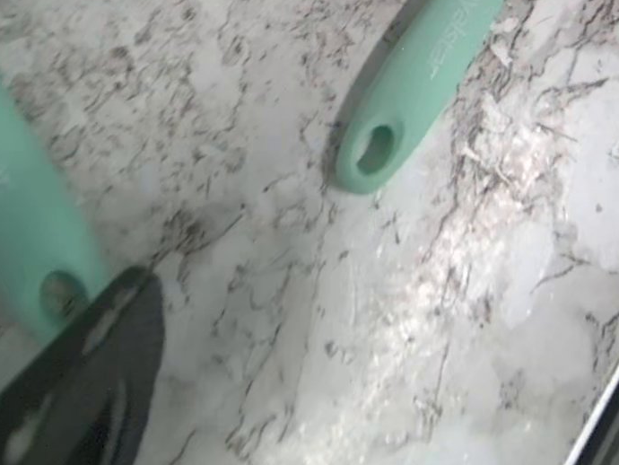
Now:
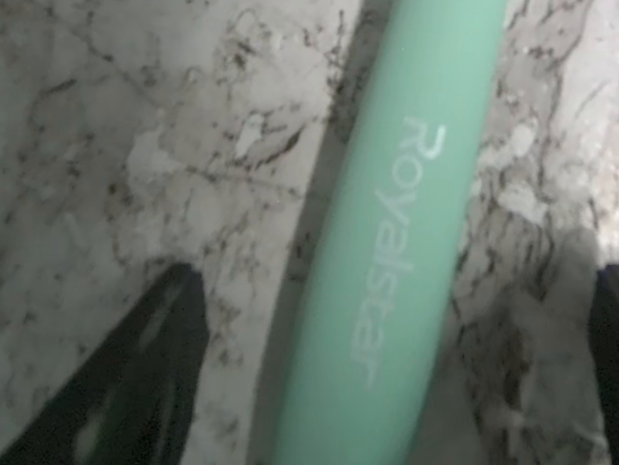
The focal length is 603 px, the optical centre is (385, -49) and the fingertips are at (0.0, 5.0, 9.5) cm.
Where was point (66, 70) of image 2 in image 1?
out of view
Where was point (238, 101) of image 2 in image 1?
out of view
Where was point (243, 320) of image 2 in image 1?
[354, 48]
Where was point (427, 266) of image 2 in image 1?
[471, 38]
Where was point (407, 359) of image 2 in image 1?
[452, 75]
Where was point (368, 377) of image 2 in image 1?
[432, 74]
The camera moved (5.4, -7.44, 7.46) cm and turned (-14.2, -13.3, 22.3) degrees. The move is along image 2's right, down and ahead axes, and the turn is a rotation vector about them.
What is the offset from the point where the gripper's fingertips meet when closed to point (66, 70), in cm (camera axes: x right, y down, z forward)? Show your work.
Same point in image 1: out of view, so can't triangulate
Depth ≈ 9.6 cm
Right of the camera = (x − centre x) × depth / focal length = (66 − 385) × 9.6 / 603 = -5.1 cm
Down from the camera = (y − centre y) × depth / focal length = (70 − (-49)) × 9.6 / 603 = 1.9 cm
Offset = (right, down, depth) − fingertips = (-5.1, 1.9, 9.6) − (0.0, 5.0, 9.5) = (-5.1, -3.1, 0.1) cm
Would the fingertips close on that exact spot? no
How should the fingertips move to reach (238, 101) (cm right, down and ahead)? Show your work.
Same point in image 1: out of view, so can't triangulate
Depth ≈ 9.6 cm
Right of the camera ≈ -2.4 cm
Down from the camera ≈ 2.2 cm
Offset = (right, down, depth) − fingertips = (-2.4, 2.2, 9.6) − (0.0, 5.0, 9.5) = (-2.4, -2.8, 0.1) cm
Would the fingertips close on that exact spot? no
